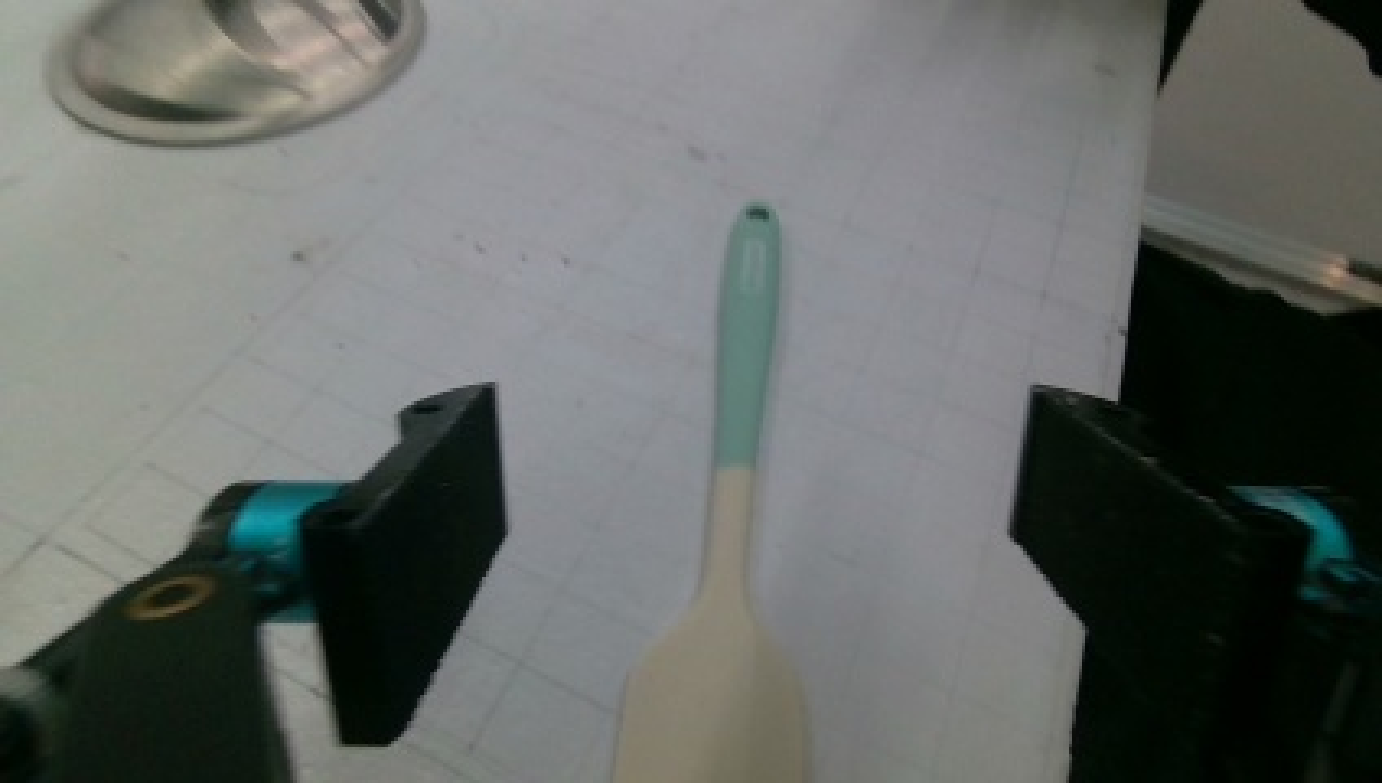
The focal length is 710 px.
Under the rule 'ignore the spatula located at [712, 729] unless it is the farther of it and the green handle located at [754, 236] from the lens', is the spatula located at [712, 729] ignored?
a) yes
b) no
a
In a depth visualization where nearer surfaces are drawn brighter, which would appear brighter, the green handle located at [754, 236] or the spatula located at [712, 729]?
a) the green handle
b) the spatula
b
